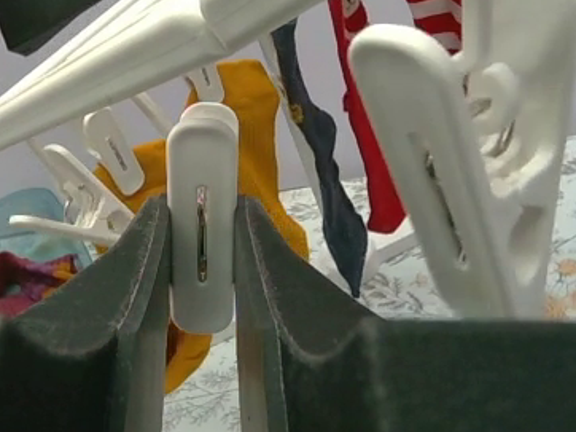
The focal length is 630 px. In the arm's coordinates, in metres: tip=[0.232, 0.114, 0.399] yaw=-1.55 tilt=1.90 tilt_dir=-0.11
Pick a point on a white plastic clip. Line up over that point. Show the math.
White plastic clip: pixel (201, 157)
Spot straight below the gripper: (204, 213)
Gap right in the image ≈ 0.009 m
Gap up in the image ≈ -0.011 m, ignoring height (the point only appears above the landing spot because of the viewpoint)
Image right, in the arm's axes = (cos(yaw), sin(yaw)) = (cos(-1.55), sin(-1.55)) = (0.021, -1.000)
Image up, in the arm's axes = (-sin(yaw), cos(yaw)) = (1.000, 0.021)
Move = gap right * image right + gap up * image up = 0.009 * (0.021, -1.000) + (-0.011) * (1.000, 0.021) = (-0.011, -0.009) m
New position = tip + move = (0.232, 0.114) + (-0.011, -0.009) = (0.221, 0.105) m
Length of the move = sqrt((-0.011)^2 + (-0.009)^2) = 0.014 m
Already lined up (within 0.02 m)? 0.014 < 0.02, so yes
